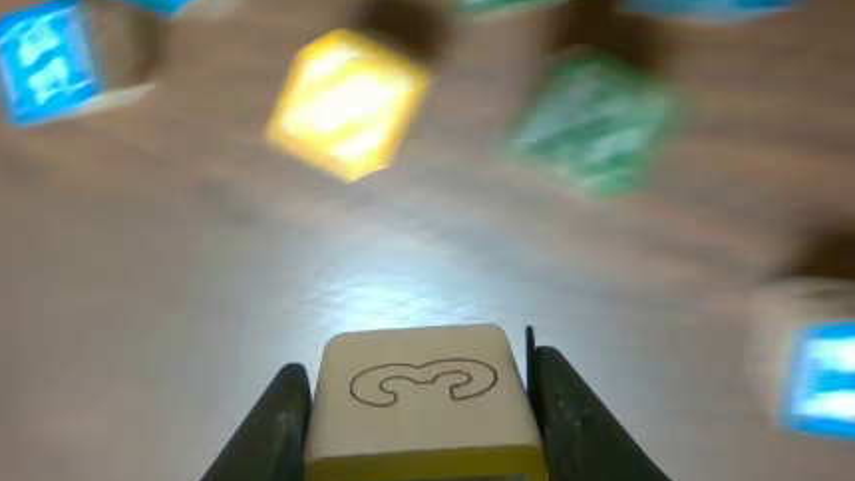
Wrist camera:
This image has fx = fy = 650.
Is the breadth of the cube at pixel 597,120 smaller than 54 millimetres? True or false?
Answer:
true
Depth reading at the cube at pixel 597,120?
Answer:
In this image, the depth of the cube at pixel 597,120 is roughly 158 millimetres.
